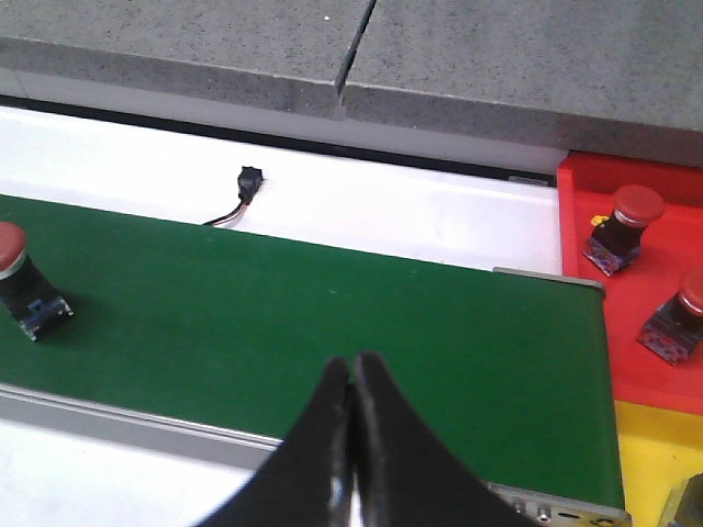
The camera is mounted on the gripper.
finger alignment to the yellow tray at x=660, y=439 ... 212 mm to the right, 185 mm down
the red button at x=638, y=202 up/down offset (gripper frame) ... 42 mm down
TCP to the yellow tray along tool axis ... 212 mm
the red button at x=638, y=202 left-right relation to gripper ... right
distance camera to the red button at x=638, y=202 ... 420 mm
